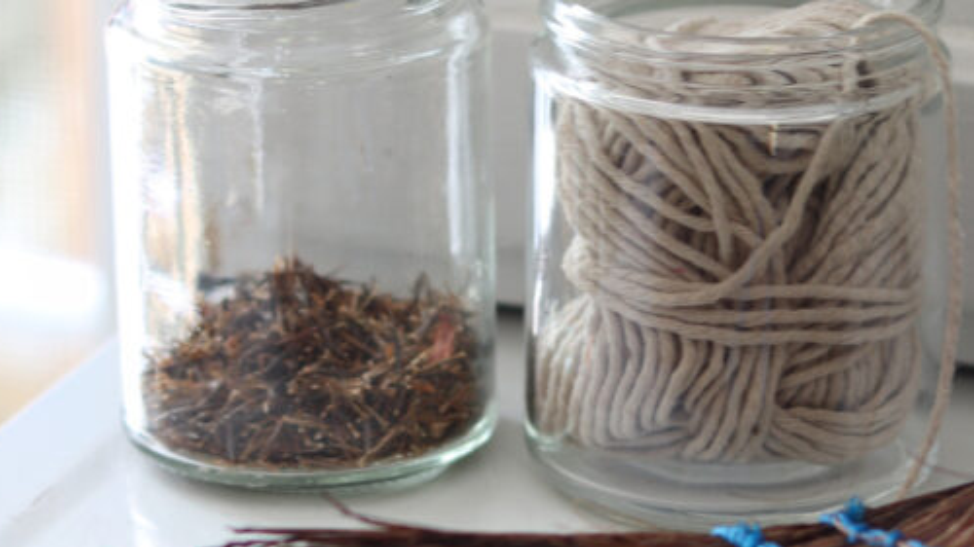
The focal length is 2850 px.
The jar base at <717, 487> and the dried plant material in jar at <314, 374> are 7.5 cm apart.
The depth at the dried plant material in jar at <314, 374> is 51.3 cm.
The estimated depth of the jar base at <717, 487> from the camera is 50.3 cm.
The surface at <186, 72> sits 51.7 cm from the camera.
Going straight from the surface at <715, 197> to the surface at <186, 72> covers 10.5 cm.
